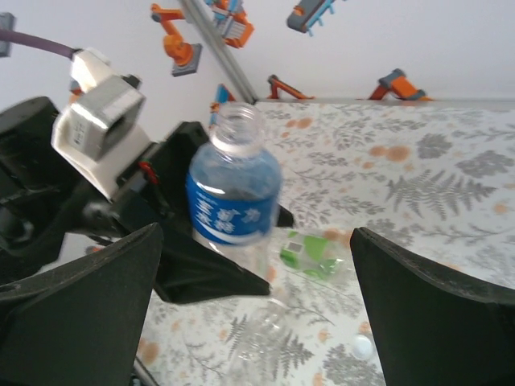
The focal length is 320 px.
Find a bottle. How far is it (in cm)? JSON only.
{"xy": [235, 180], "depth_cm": 19.0}
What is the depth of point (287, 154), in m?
0.752
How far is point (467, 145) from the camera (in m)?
0.537
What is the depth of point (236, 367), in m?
0.502
